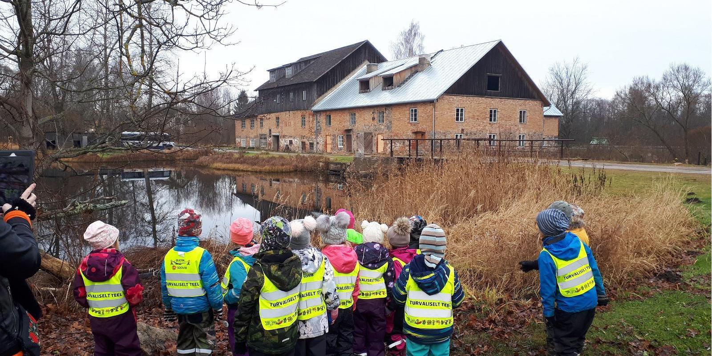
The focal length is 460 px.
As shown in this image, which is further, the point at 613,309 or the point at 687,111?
the point at 687,111

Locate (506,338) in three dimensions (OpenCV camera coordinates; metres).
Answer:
(1.69, 1.80, 5.12)

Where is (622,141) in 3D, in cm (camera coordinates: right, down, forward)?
(2146, -292, 3675)

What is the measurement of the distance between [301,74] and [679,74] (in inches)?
1279

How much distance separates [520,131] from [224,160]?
22805 millimetres

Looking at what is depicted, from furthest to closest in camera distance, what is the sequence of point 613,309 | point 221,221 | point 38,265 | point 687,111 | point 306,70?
1. point 306,70
2. point 687,111
3. point 221,221
4. point 613,309
5. point 38,265

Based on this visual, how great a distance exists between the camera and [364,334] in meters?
4.47

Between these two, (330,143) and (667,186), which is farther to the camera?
(330,143)

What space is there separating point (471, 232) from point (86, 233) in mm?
6188

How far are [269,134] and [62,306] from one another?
144 feet

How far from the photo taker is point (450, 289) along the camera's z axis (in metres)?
3.68

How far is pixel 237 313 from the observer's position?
10.6 feet

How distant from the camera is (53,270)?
21.5 ft

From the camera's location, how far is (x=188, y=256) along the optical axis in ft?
12.9

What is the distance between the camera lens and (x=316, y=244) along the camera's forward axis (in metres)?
8.77

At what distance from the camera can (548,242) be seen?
4.06 metres

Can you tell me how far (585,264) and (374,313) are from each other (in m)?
1.95

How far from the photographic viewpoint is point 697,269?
7172 millimetres

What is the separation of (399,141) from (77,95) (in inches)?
1125

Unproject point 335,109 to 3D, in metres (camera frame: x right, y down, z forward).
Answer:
(-1.79, -6.07, 40.31)

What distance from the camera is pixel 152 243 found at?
1120 centimetres

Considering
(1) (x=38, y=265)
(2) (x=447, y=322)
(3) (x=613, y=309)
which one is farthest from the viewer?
(3) (x=613, y=309)

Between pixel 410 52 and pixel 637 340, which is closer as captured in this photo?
pixel 637 340
